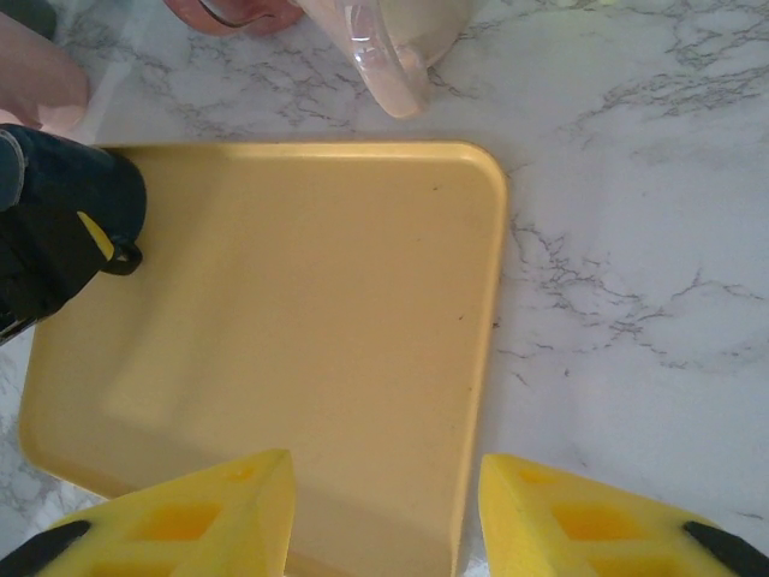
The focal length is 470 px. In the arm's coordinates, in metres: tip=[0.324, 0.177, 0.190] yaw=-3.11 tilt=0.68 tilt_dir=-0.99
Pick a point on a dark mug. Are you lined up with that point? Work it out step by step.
Dark mug: pixel (106, 190)
Spot straight below the gripper: (515, 399)
Error right in the picture: about -0.279 m
Error up in the picture: about 0.142 m
Picture right, in the arm's axes = (cos(yaw), sin(yaw)) = (cos(-3.11), sin(-3.11)) = (-1.000, -0.032)
Picture up, in the arm's axes = (-sin(yaw), cos(yaw)) = (0.032, -1.000)
Move = error right * picture right + error up * picture up = -0.279 * (-1.000, -0.032) + 0.142 * (0.032, -1.000) = (0.284, -0.133) m
New position = tip + move = (0.324, 0.177) + (0.284, -0.133) = (0.608, 0.044) m
Distance to move = sqrt(0.284^2 + (-0.133)^2) = 0.314 m
Lined up (within 0.02 m)? 0.314 >= 0.02, so no
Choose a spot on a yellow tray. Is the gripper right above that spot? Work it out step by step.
Yellow tray: pixel (300, 349)
Spot straight below the gripper: (515, 399)
Error right in the picture: about -0.134 m
Error up in the picture: about 0.028 m
Picture right, in the arm's axes = (cos(yaw), sin(yaw)) = (cos(-3.11), sin(-3.11)) = (-1.000, -0.032)
Picture up, in the arm's axes = (-sin(yaw), cos(yaw)) = (0.032, -1.000)
Move = error right * picture right + error up * picture up = -0.134 * (-1.000, -0.032) + 0.028 * (0.032, -1.000) = (0.135, -0.024) m
New position = tip + move = (0.324, 0.177) + (0.135, -0.024) = (0.459, 0.153) m
Distance to move = sqrt(0.135^2 + (-0.024)^2) = 0.137 m
Lined up (within 0.02 m)? 0.137 >= 0.02, so no
